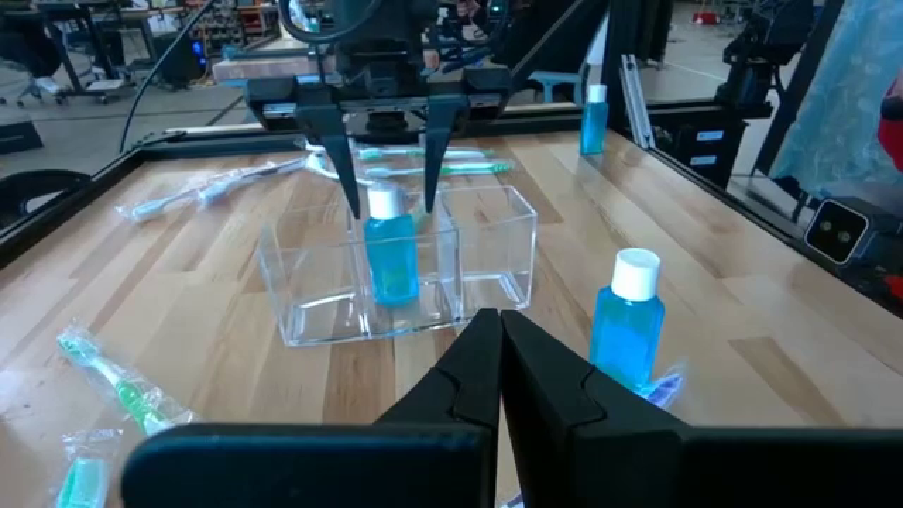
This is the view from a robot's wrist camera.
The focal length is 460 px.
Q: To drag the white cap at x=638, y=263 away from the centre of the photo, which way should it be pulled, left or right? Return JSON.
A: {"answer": "right"}
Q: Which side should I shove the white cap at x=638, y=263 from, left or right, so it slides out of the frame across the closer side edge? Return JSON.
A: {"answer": "left"}
